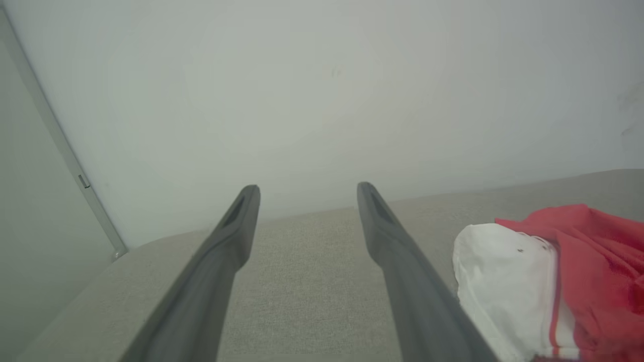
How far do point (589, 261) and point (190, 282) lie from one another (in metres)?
0.276

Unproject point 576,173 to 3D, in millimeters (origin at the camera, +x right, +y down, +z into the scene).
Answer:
(688, -1, 626)

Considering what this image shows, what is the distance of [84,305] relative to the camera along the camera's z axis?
0.336 meters

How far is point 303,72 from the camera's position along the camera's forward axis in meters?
0.535

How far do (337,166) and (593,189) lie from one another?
1.583 ft

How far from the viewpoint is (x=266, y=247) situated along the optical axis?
0.393m

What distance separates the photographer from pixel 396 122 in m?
0.575

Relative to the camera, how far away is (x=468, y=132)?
58.6 centimetres

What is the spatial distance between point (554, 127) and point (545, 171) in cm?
11.6

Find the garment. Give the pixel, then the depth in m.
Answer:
[548,281], 0.187 m

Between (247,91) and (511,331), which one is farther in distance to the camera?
(247,91)

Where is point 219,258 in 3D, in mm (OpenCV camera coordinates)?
(-29, 24, 69)

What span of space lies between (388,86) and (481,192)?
0.952ft

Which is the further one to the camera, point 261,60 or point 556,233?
point 261,60

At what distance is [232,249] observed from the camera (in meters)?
0.076

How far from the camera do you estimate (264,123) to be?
0.573m

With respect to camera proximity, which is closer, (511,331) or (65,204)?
(511,331)

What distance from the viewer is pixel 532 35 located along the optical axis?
1.676 ft
